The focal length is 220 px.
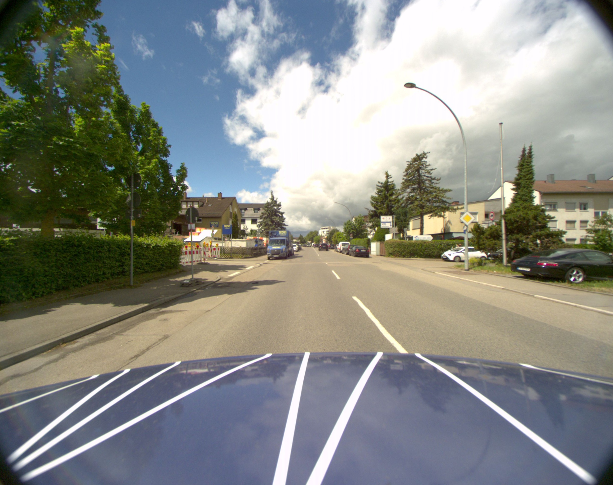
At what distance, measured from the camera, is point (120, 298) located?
6.46m

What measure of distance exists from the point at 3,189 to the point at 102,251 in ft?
8.59

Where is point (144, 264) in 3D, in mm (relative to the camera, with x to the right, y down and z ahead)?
(-6596, 794, 8696)

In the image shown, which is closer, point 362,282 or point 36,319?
point 36,319

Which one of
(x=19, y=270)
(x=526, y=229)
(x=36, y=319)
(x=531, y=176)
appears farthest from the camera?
(x=531, y=176)

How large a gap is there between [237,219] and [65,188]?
34.2 meters

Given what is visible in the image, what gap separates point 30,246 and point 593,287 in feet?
54.2

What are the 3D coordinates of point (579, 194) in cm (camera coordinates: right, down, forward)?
(4019, -738, 3184)

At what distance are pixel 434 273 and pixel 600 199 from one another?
4253 centimetres

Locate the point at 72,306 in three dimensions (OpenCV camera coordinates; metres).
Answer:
(-6.07, 1.59, 5.57)

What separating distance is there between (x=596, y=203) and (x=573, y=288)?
138 ft

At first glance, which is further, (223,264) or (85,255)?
(223,264)

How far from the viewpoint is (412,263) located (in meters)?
18.5

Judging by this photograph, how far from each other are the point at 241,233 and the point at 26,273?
131 feet

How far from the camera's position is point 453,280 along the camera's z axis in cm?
990

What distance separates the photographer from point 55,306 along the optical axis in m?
5.42

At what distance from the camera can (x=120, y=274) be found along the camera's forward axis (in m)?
7.85

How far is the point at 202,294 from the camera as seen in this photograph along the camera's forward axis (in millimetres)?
7435

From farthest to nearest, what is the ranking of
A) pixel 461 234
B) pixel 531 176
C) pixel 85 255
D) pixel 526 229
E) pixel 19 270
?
pixel 461 234
pixel 531 176
pixel 526 229
pixel 85 255
pixel 19 270

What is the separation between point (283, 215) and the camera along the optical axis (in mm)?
47772

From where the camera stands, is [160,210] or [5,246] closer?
[5,246]

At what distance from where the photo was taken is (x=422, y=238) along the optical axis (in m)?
23.3

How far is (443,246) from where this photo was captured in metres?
22.5
